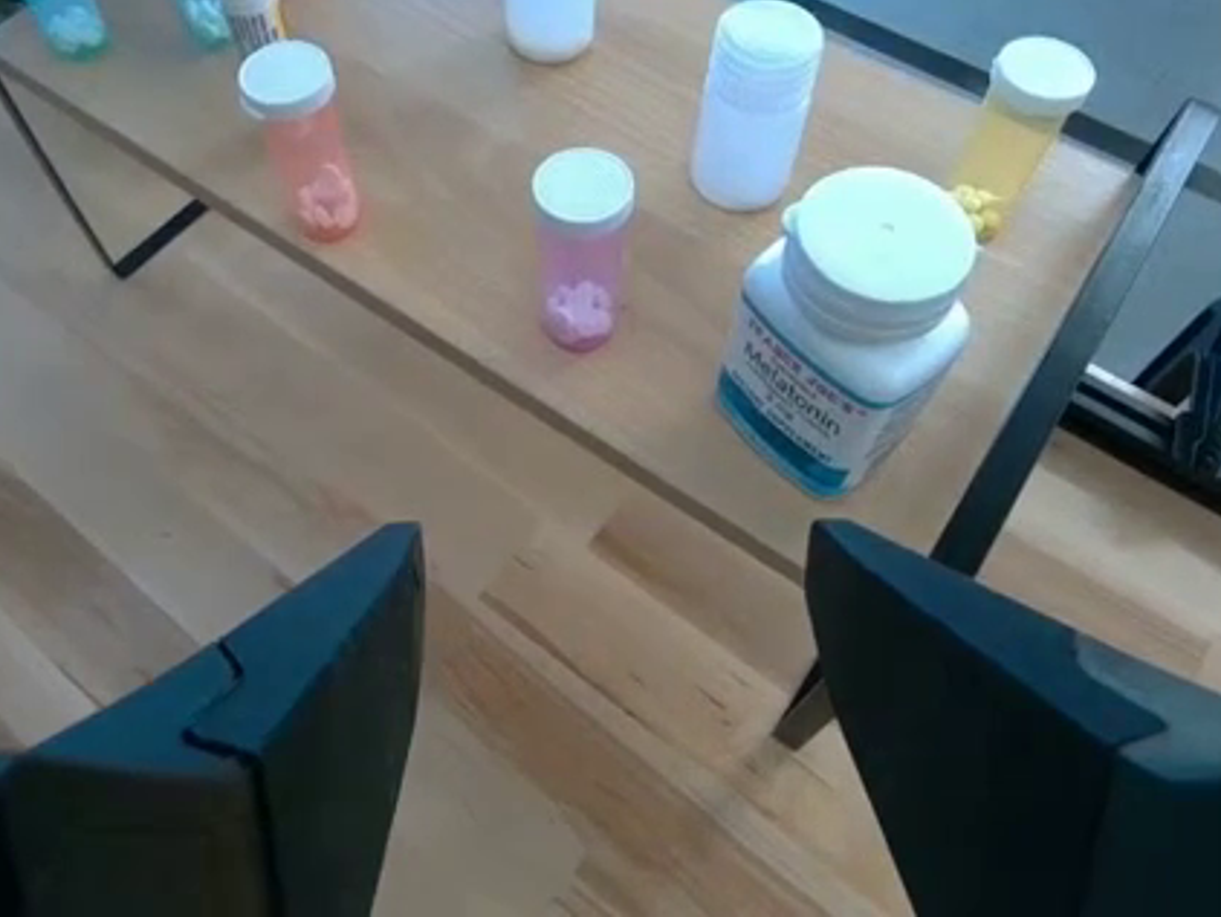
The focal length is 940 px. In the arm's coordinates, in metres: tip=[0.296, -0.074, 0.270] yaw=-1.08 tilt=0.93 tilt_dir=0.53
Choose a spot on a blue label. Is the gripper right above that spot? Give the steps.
Blue label: pixel (814, 403)
Spot straight below the gripper: (616, 857)
Gap right in the image ≈ 0.050 m
Gap up in the image ≈ 0.080 m
Image right, in the arm's axes = (cos(yaw), sin(yaw)) = (cos(-1.08), sin(-1.08)) = (0.471, -0.882)
Image up, in the arm's axes = (-sin(yaw), cos(yaw)) = (0.882, 0.471)
Move = gap right × image right + gap up × image up = 0.050 × (0.471, -0.882) + 0.080 × (0.882, 0.471) = (0.094, -0.006) m
New position = tip + move = (0.296, -0.074) + (0.094, -0.006) = (0.390, -0.080) m
Distance to move = √(0.094² + (-0.006)²) = 0.094 m
Lined up (within 0.02 m)? 0.094 ≥ 0.02, so no
